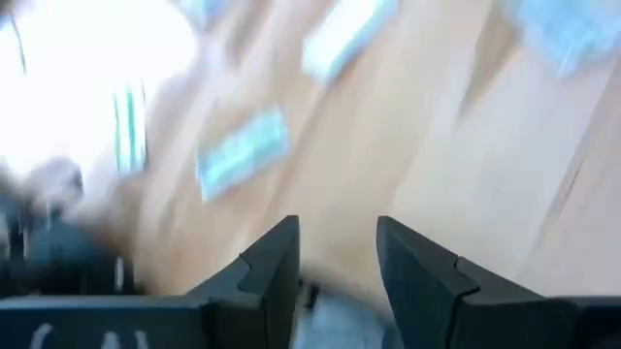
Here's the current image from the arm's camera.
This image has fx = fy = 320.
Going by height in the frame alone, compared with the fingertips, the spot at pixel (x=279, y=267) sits lower.
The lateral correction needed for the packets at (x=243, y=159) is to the left.
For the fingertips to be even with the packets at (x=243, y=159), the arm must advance 6 in.
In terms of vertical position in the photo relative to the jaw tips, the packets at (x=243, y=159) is further up.
